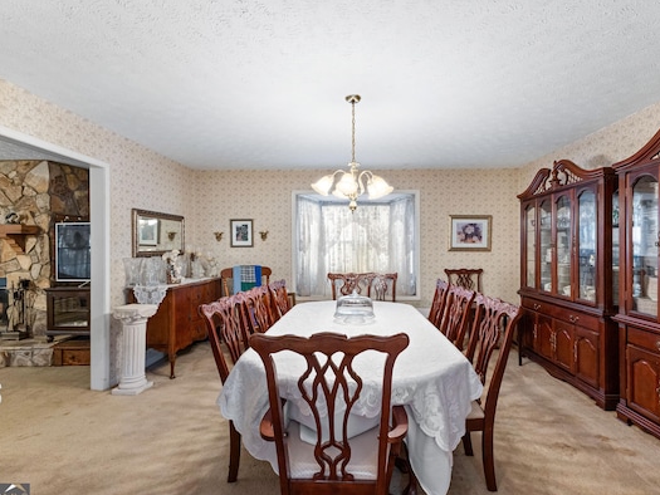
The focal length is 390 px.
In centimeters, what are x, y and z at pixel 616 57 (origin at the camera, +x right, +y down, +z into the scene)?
(166, -110, 214)

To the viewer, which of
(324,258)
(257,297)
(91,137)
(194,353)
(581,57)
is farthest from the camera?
(324,258)

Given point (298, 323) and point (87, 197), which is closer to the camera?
point (298, 323)

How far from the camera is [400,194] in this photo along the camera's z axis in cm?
543

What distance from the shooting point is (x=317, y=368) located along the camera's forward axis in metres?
1.40

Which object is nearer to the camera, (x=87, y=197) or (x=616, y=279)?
(x=616, y=279)

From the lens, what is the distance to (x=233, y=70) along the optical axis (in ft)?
7.94

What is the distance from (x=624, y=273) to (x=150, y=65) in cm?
348

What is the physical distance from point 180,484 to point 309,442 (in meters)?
1.00

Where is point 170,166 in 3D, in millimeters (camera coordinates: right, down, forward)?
(-1951, -1001, 4898)

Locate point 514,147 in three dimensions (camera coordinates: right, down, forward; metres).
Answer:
(2.05, -1.10, 4.17)

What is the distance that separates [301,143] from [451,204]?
7.82 ft

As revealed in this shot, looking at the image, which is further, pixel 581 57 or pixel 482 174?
pixel 482 174

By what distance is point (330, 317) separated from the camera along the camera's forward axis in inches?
118

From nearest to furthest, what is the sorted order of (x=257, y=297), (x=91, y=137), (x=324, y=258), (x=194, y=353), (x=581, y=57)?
(x=581, y=57) → (x=257, y=297) → (x=91, y=137) → (x=194, y=353) → (x=324, y=258)

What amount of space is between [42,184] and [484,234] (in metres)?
5.59

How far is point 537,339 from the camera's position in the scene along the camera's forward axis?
12.9 feet

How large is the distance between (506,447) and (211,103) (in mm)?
3131

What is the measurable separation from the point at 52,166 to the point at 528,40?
17.1 feet

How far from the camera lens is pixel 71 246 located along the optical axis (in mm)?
4790

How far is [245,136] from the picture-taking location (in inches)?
152

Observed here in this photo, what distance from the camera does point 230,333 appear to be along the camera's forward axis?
7.01 feet

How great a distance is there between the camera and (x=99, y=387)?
3.62 metres
